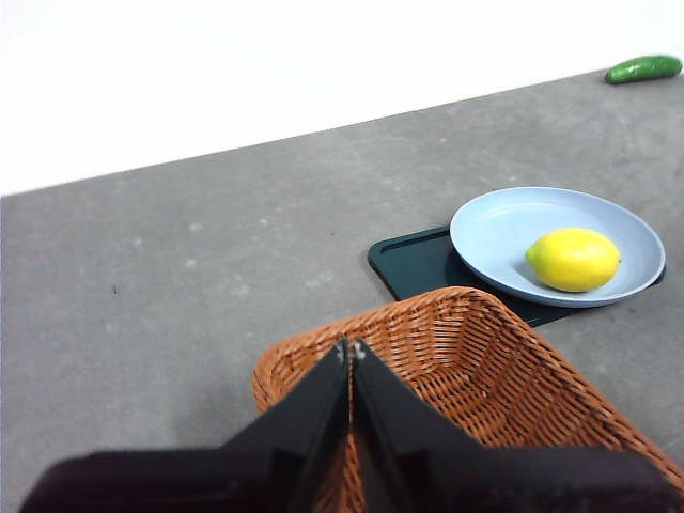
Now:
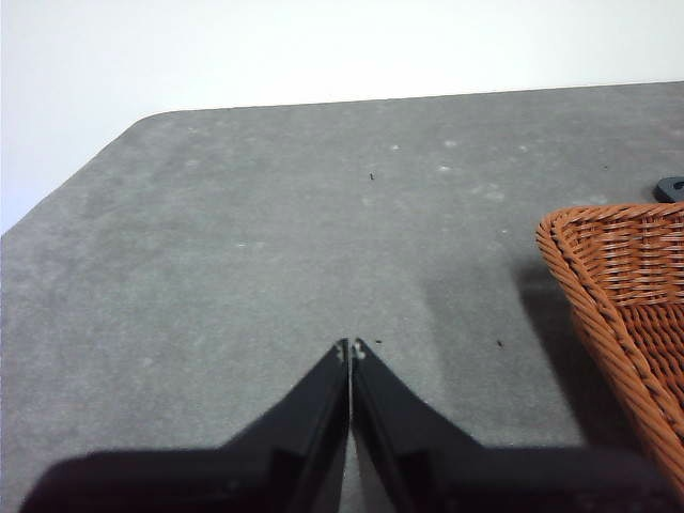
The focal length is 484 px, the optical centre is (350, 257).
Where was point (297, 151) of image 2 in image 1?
[26, 266]
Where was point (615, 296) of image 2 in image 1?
hidden
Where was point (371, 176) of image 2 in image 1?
[114, 290]
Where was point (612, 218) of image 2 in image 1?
[314, 344]
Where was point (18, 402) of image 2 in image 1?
out of view
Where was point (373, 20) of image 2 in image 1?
[86, 99]
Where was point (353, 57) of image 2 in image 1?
[74, 136]
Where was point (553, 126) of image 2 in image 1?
[289, 189]
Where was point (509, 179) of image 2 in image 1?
[251, 265]
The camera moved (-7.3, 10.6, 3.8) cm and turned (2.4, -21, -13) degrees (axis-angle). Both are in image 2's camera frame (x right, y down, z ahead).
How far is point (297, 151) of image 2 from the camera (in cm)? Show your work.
Match in image 1: (26, 266)
Lens distortion: small
Without the rotation = (26, 266) rotated by (-2.4, 21, 13) degrees = (242, 239)
Shift in y = 239 − 151 = 88 px
Pixels from centre = 239 − 257 = -18 px
Depth = (focal length × move down − pixels from centre × move ahead) ÷ shift = (484 × 10.6 − (-18) × 3.8) ÷ 88 = (5130.4 − (-68.4)) ÷ 88 = 5198.8 ÷ 88 = 59.1 cm
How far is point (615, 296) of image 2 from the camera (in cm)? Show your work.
Match in image 1: hidden, so can't triangulate
Estimated depth ≈ 29.6 cm
